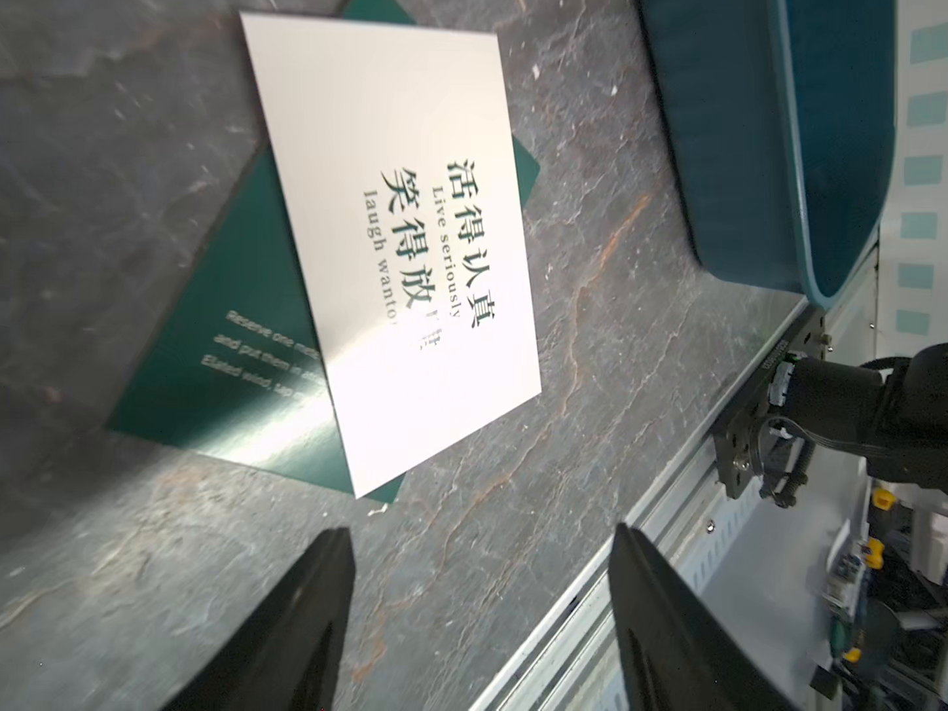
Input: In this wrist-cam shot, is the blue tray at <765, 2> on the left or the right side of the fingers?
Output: Right.
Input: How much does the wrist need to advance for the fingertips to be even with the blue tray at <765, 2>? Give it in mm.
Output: Roughly 141 millimetres.
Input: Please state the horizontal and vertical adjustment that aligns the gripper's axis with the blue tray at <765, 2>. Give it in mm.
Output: 113 millimetres right, 110 millimetres up.
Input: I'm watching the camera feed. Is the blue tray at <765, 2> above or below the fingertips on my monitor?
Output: Above.
